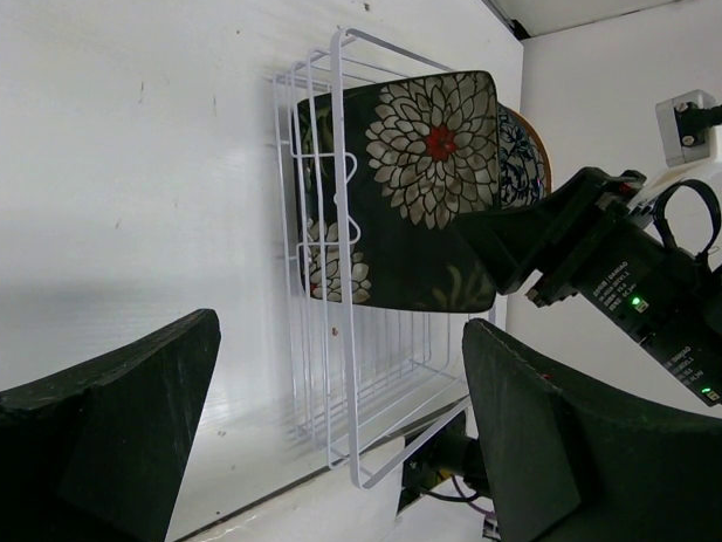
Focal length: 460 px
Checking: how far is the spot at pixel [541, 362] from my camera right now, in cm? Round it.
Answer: 10cm
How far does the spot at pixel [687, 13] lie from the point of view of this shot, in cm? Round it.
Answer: 79cm
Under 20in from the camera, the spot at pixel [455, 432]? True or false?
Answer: false
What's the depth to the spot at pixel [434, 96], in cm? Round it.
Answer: 40cm
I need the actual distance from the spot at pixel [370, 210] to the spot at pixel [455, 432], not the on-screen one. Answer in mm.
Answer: 499mm
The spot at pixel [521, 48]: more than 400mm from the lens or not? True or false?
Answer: true
